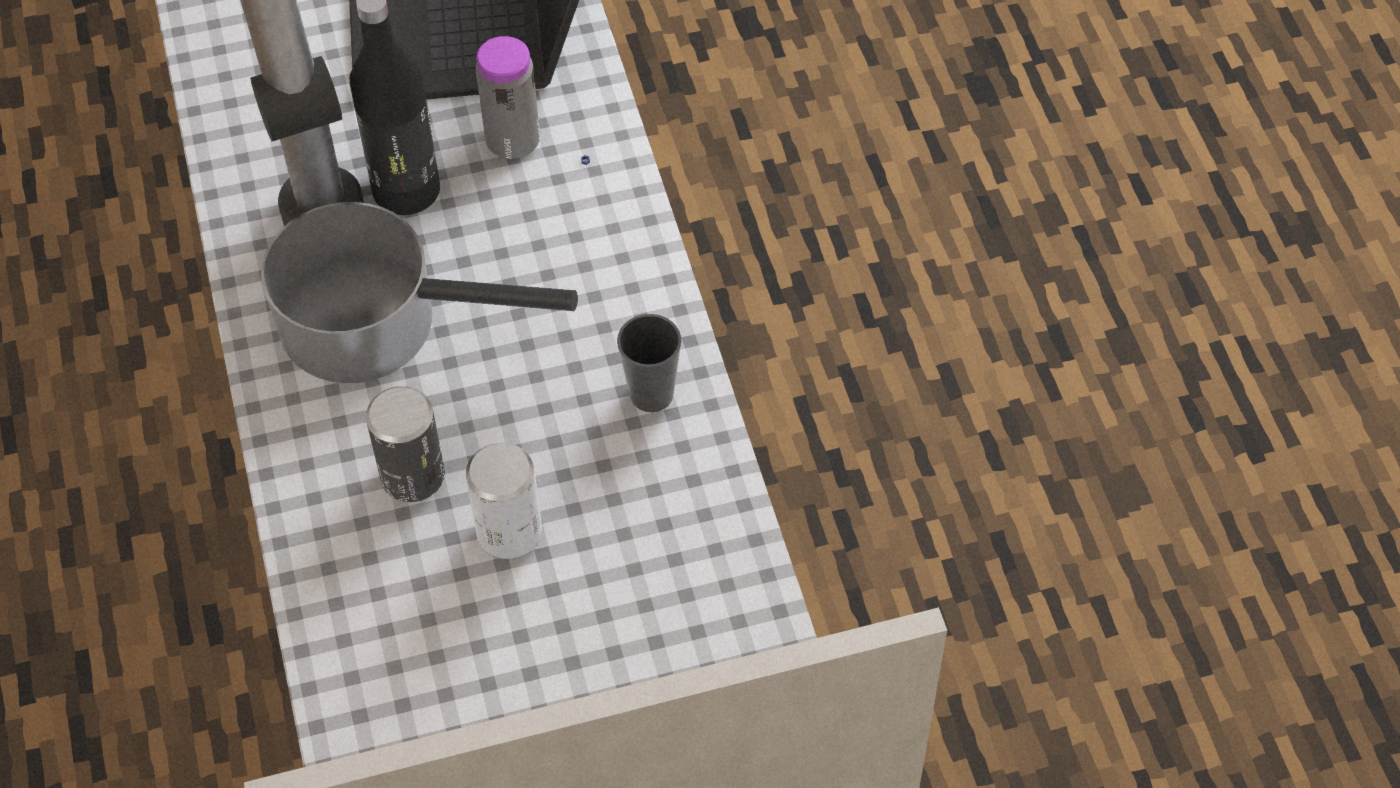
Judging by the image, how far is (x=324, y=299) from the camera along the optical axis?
2455 mm

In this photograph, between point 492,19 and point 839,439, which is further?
point 839,439

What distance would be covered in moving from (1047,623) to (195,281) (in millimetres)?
1323

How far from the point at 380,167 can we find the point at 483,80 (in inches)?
5.73

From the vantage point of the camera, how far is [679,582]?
226.6 centimetres

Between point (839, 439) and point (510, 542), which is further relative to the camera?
point (839, 439)

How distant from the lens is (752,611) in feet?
7.374

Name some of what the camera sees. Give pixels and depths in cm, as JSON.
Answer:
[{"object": "cup", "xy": [650, 360], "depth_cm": 237.7}, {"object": "pot", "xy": [366, 292], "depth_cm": 245.9}]

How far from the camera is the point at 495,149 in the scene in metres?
2.551

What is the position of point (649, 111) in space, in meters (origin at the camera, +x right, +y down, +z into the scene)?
(-0.078, -0.434, 3.499)

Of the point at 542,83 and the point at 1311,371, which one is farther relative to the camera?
the point at 1311,371

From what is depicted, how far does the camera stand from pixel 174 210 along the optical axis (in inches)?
133.93

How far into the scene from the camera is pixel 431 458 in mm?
2271

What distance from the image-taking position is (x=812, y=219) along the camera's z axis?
3382mm

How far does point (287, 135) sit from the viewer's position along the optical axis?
235.0cm

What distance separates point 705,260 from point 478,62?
936 mm

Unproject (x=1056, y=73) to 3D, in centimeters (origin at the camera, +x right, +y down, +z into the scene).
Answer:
(55.3, -49.7, 353.4)

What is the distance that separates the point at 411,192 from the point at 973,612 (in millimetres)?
999
